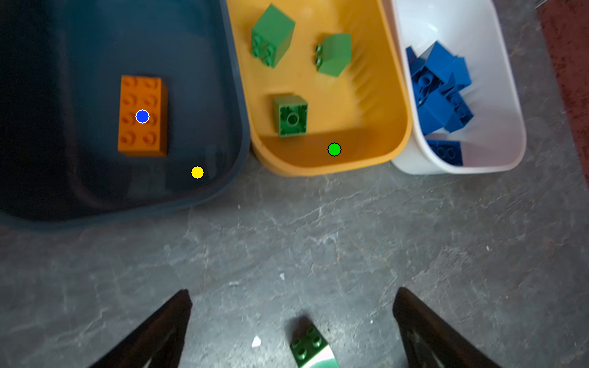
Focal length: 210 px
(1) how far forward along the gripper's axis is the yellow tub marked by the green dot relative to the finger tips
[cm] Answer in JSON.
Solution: {"answer_cm": 17.6}
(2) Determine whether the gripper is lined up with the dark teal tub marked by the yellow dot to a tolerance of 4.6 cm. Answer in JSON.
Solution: {"answer": false}
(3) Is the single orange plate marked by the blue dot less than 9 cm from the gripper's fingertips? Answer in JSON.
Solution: {"answer": false}
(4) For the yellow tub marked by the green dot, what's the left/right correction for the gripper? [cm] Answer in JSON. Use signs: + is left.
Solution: {"left_cm": -5.3}
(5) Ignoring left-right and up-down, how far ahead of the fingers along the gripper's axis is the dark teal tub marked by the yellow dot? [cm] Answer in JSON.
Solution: {"answer_cm": 12.6}
